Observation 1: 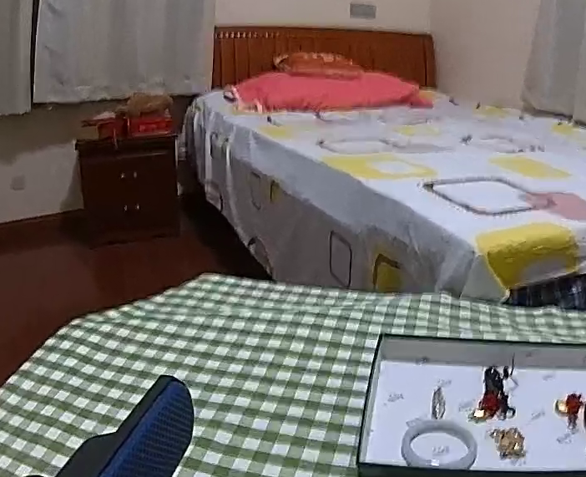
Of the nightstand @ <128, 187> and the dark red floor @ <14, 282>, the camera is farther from the nightstand.
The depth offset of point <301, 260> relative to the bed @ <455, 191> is thirty-six centimetres.
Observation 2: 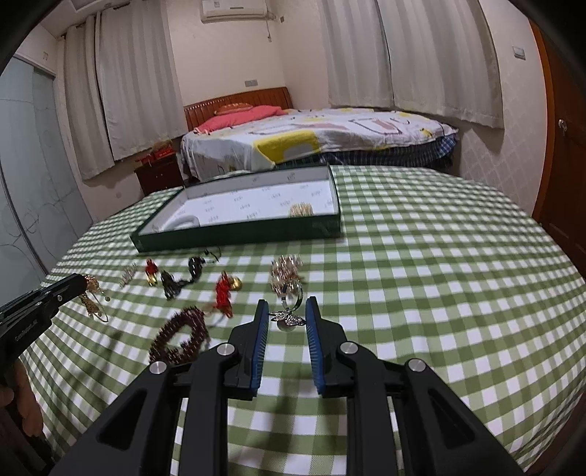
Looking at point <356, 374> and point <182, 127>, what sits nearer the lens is point <356, 374>.
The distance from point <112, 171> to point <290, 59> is two hundred fifty-six centimetres.
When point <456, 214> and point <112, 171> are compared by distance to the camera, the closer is point <456, 214>.
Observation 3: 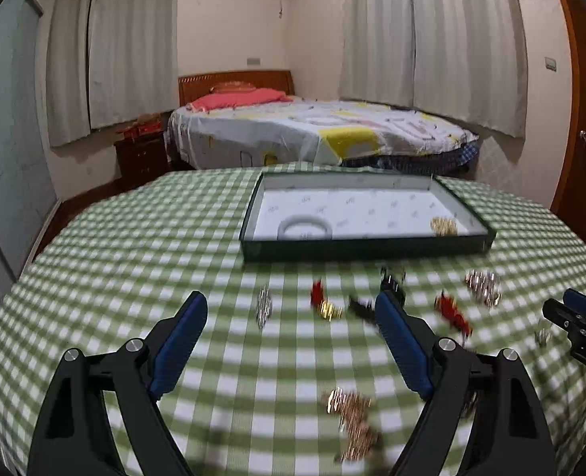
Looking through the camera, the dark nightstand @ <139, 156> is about one hundred seventy-two centimetres away.
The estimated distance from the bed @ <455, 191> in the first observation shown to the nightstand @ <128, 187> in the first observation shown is one hundred sixty-five centimetres.
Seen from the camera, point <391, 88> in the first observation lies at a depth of two hundred forty centimetres.
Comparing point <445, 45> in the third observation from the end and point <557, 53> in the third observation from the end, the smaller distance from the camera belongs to point <557, 53> in the third observation from the end.
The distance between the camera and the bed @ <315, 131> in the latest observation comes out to sixty centimetres.
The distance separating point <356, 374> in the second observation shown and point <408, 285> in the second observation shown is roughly sixteen centimetres.
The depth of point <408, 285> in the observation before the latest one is nineteen centimetres.
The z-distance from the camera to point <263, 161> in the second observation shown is sixty-two centimetres.
